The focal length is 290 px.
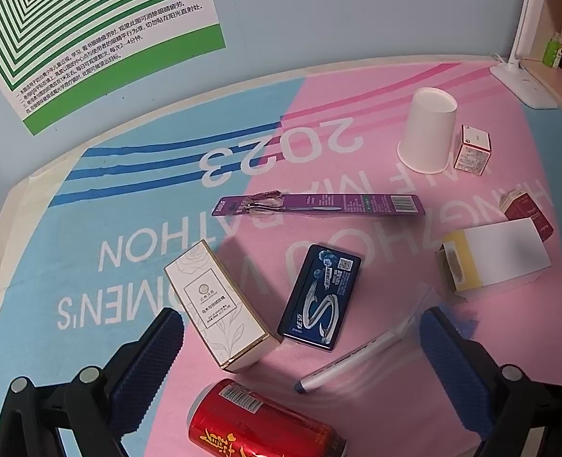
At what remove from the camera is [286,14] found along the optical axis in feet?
1.367

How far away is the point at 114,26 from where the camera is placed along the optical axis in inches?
14.14

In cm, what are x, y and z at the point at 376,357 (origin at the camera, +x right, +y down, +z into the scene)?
(8.3, 11.4, 23.1)

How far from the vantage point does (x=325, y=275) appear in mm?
259

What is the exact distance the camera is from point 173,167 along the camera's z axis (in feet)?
1.332

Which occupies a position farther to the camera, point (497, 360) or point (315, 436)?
point (497, 360)

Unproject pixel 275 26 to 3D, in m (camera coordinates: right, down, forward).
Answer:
(-0.016, -0.361, 0.435)

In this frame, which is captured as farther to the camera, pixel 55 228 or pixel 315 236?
pixel 55 228

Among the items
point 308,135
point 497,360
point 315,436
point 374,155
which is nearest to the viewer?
point 315,436

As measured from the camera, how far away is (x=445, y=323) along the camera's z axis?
0.288ft

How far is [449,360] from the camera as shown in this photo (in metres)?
0.076

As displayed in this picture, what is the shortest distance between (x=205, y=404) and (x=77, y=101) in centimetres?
59.9

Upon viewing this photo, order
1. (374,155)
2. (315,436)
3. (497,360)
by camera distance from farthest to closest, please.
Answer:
1. (374,155)
2. (497,360)
3. (315,436)

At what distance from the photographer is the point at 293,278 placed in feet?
0.940

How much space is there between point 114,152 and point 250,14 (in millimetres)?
346

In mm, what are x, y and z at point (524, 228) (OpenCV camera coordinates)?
(248, -2, 224)

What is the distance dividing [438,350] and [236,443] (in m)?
0.152

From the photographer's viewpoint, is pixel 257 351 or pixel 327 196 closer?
pixel 257 351

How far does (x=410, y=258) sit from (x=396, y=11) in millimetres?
479

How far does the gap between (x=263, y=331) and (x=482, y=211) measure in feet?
0.904

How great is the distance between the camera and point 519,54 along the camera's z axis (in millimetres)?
369

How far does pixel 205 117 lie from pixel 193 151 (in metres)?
0.084

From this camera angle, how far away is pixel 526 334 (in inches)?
7.89
